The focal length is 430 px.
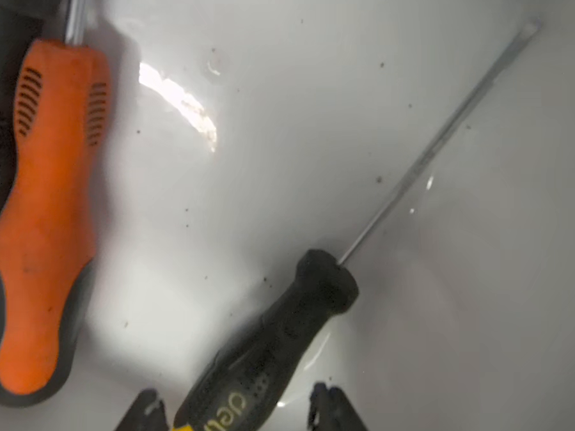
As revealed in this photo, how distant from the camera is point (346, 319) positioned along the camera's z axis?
0.157m

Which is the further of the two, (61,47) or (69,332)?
(69,332)

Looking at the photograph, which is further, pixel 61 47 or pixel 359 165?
pixel 359 165

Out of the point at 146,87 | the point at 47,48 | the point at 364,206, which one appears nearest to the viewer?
the point at 47,48

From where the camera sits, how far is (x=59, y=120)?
0.330 ft

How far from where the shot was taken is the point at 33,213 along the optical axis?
106mm

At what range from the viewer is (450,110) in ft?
0.441

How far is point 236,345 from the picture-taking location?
0.138 meters

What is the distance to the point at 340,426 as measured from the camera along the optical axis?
0.284ft

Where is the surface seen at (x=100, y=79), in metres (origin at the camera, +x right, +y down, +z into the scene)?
(-0.049, -0.033, 0.104)

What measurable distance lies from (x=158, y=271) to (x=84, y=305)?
1.01 inches

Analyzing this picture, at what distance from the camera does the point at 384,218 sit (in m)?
0.144

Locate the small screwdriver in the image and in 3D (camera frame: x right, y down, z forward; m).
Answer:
(261, 364), at (-0.009, 0.041, 0.134)

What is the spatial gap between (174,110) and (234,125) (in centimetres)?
1.8

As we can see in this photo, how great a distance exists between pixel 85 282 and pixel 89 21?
0.227 ft

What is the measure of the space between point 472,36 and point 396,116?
0.096 feet

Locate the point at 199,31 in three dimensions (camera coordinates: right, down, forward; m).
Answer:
(-0.025, -0.050, 0.117)

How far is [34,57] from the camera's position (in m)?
0.095
